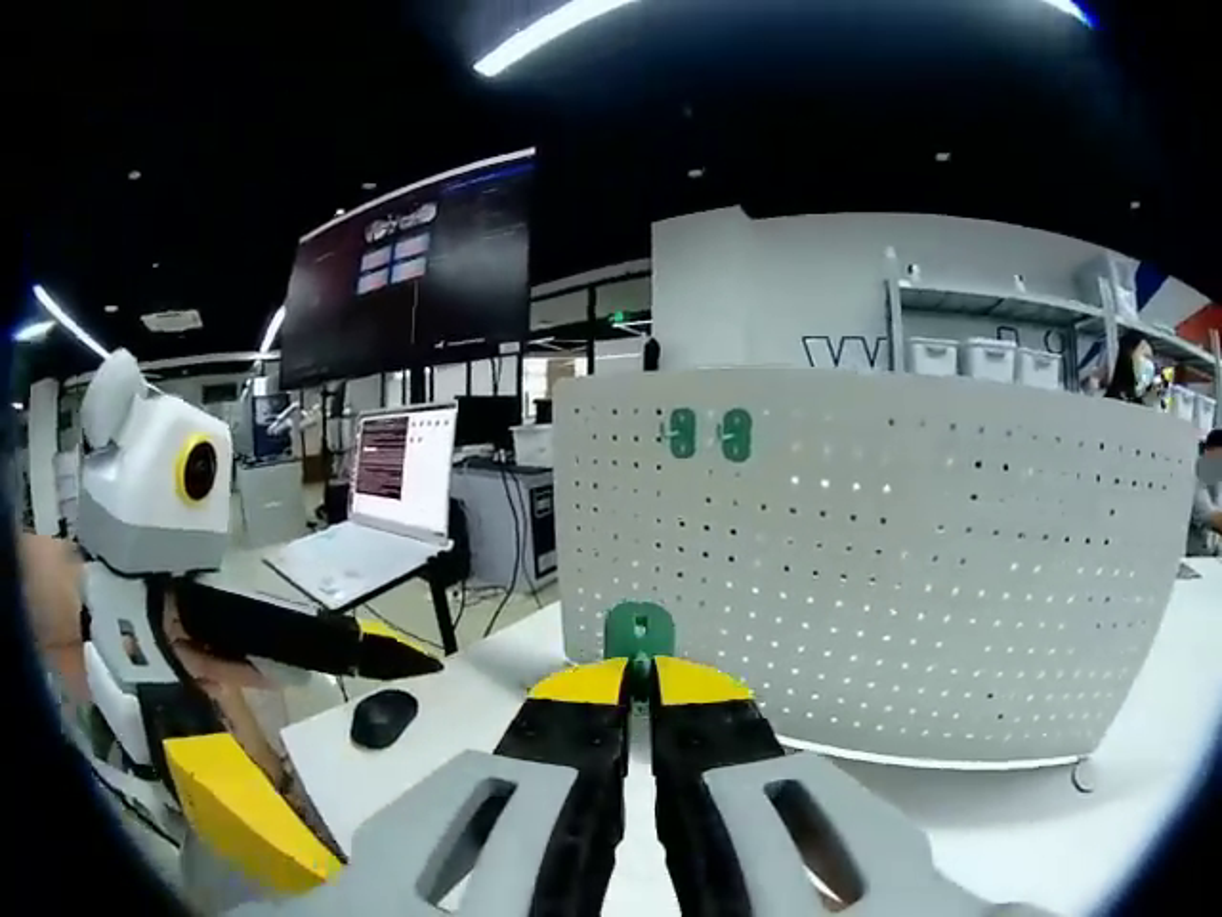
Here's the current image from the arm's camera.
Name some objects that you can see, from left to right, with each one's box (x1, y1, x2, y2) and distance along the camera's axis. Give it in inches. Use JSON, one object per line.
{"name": "silver laptop", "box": [263, 403, 456, 611], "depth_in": 26.7}
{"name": "large black display screen", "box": [281, 153, 533, 388], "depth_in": 20.9}
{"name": "black computer mouse", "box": [349, 688, 418, 751], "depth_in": 12.5}
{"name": "black computer monitor", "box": [454, 395, 523, 449], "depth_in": 112.9}
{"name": "white storage bin", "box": [512, 424, 554, 468], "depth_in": 90.7}
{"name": "white storage bin", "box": [907, 336, 959, 376], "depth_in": 64.5}

